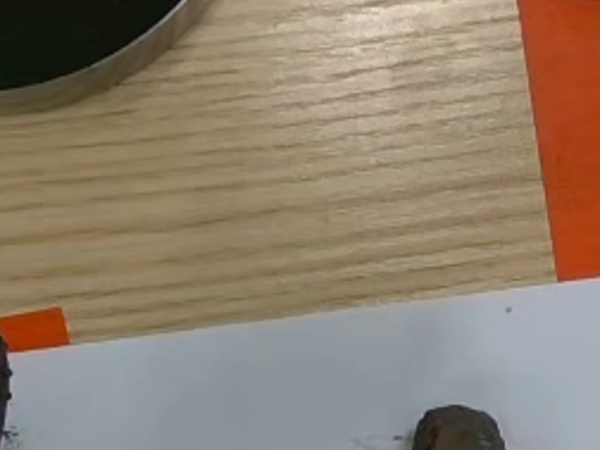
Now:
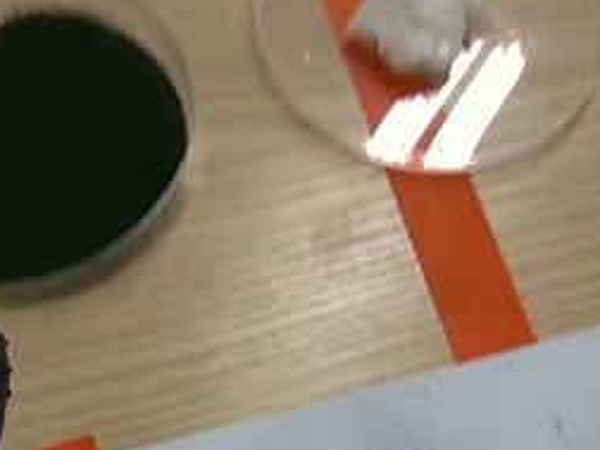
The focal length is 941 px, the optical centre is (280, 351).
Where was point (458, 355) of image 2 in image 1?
[561, 269]
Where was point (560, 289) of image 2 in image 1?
out of view
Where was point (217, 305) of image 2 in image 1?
[250, 150]
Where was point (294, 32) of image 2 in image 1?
out of view
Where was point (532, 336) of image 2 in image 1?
out of view
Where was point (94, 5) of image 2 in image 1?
out of view
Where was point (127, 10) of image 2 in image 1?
out of view
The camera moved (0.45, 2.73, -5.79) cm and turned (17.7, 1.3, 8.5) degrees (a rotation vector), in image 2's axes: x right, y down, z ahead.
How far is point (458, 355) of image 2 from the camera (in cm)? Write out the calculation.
In image 1: (561, 269)
Lens distortion: small
Without the rotation = (561, 269) rotated by (-17.7, -1.3, -8.5) degrees = (548, 522)
Disparity in y = 522 - 355 = 167 px
Pixels from centre = 522 - 351 = 171 px
Depth = (focal length * move down - pixels from centre * move ahead) / disparity = (941 * 2.73 - 171 * (-5.79)) / 167 = (2568.93 - (-990.09)) / 167 = 3559.02 / 167 = 21.3 cm
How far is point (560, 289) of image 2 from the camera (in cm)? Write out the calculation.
In image 1: out of view, so can't triangulate
Depth by eye ~ 22.3 cm
